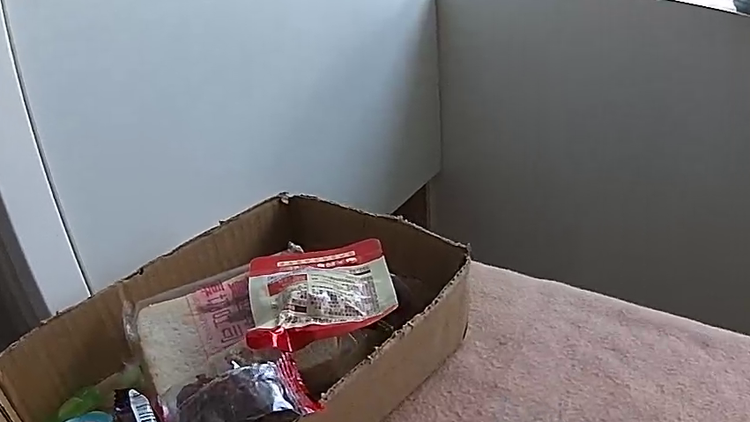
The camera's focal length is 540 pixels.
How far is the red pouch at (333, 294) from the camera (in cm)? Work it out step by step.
Actual size ~ 7.2 cm
Opposite edges: (250, 307), (393, 285)
Size in the image = sqrt((393 - 250)**2 + (307 - 285)**2) = 145 px
Depth = focal length * actual size / size in the image = 540 * 7.2 / 145 = 26.8 cm
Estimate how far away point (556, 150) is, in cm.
74.4
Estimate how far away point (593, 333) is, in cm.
33.2
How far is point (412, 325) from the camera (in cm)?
25.9
